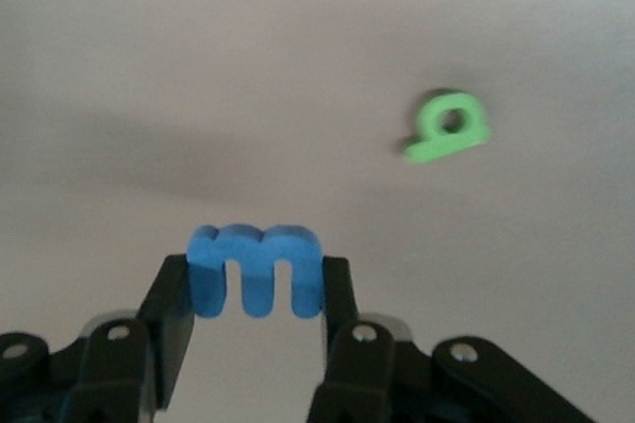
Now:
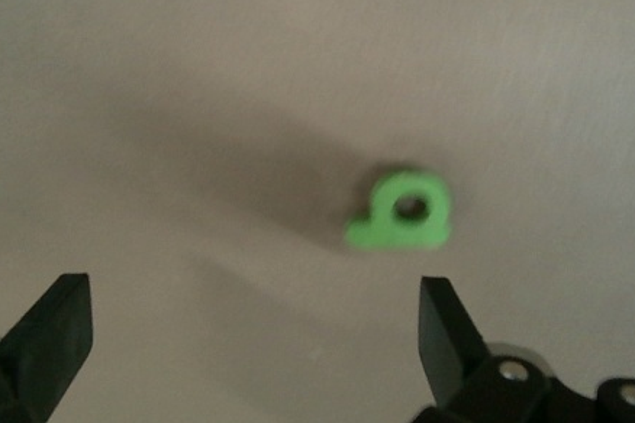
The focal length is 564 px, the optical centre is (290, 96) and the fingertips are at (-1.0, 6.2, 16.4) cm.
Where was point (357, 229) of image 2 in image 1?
[414, 149]
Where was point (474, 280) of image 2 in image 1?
[518, 159]
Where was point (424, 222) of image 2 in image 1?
[465, 129]
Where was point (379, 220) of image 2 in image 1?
[429, 137]
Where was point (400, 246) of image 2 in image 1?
[453, 151]
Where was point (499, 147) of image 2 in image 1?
[506, 53]
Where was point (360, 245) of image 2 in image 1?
[420, 159]
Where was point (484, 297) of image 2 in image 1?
[530, 170]
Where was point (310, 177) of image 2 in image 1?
[367, 120]
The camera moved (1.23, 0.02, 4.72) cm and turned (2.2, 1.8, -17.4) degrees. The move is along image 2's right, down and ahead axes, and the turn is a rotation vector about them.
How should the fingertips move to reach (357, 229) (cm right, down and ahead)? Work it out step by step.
Same point in image 1: (414, 149)
Lens distortion: small
Corrected for the turn = (414, 149) rotated by (-2.2, -1.8, 17.4) degrees = (372, 202)
Disparity in y = 202 - 229 = -27 px
Pixels from centre = 202 - 96 = 106 px
Depth = (focal length × move down - pixels from centre × move ahead) / disparity = (564 × 0.02 - 106 × 4.72) / (-27) = (11.28 - 500.32) / (-27) = -489.04 / (-27) = 18.1 cm
Right of the camera = (x - centre x) × depth / focal length = (357 - 290) × 18.1 / 564 = 2.2 cm
Down from the camera = (y - centre y) × depth / focal length = (229 - 96) × 18.1 / 564 = 4.3 cm
From the fingertips = (right, down, depth) - fingertips = (2.2, 4.3, 18.1) - (-1.0, 6.2, 16.4) = (3.2, -1.9, 1.7) cm
Between the fingers? no
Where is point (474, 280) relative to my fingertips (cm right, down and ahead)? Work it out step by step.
Same point in image 1: (518, 159)
Lens distortion: small
Corrected for the turn = (518, 159) rotated by (-2.2, -1.8, 17.4) degrees = (467, 242)
Disparity in y = 242 - 280 = -38 px
Pixels from centre = 242 - 96 = 146 px
Depth = (focal length × move down - pixels from centre × move ahead) / disparity = (564 × 0.02 - 146 × 4.72) / (-38) = (11.28 - 689.12) / (-38) = -677.84 / (-38) = 17.8 cm
Right of the camera = (x - centre x) × depth / focal length = (474 - 290) × 17.8 / 564 = 5.8 cm
Down from the camera = (y - centre y) × depth / focal length = (280 - 96) × 17.8 / 564 = 5.8 cm
From the fingertips = (right, down, depth) - fingertips = (5.8, 5.8, 17.8) - (-1.0, 6.2, 16.4) = (6.8, -0.4, 1.4) cm
Between the fingers? no
